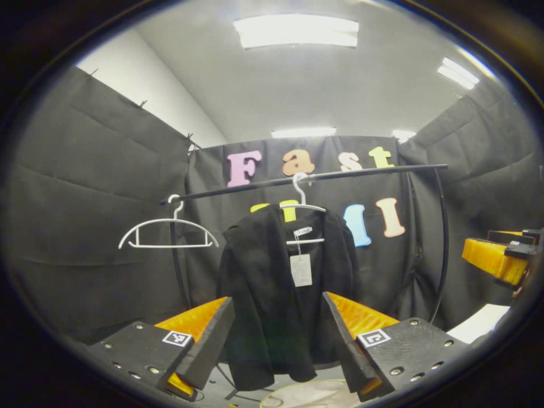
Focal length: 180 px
Less than 0.3 m from the camera: is that where the point at (244, 220) is?

No.

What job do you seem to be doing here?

Handling clothes on a hanging rail

Quick check: how far is the black rail near (311, 177) from the point at (364, 98)? Tell me briefly.

approx 2.288 m

is the camera less than 0.54 m away from the black jacket near (277, 294)

Yes.

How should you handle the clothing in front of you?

Grip the fabric gently and avoid pulling on the paper tag.

Is it more than 0.9 m from the camera to the black rail near (311, 177)?

No.

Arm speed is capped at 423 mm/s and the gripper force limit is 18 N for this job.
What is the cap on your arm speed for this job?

423 mm/s

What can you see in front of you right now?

A dark garment with a white tag hangs on a white hanger from a black rail, next to an empty white hanger, with colourful letters on the black backdrop behind.

